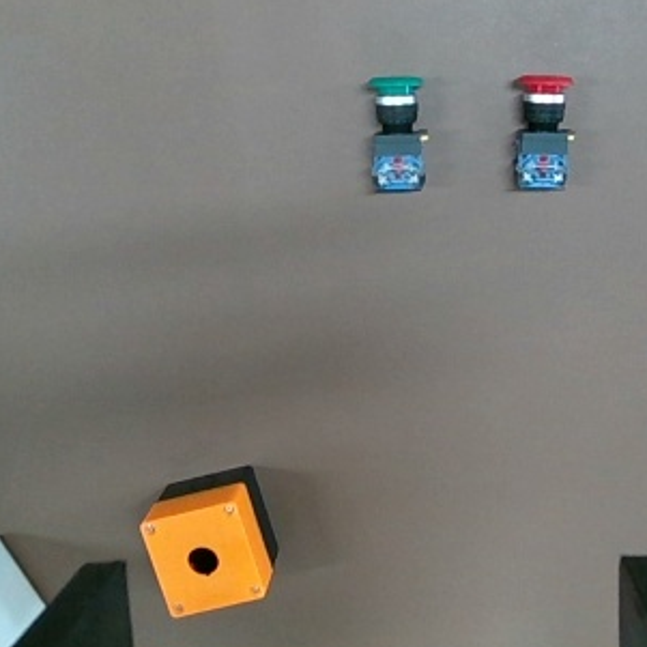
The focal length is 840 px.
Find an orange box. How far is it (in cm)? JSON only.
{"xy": [207, 529], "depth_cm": 59.5}
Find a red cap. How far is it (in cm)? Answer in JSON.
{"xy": [538, 82], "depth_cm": 56.7}
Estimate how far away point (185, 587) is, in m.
0.603
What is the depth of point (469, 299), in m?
0.622
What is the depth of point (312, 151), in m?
0.598
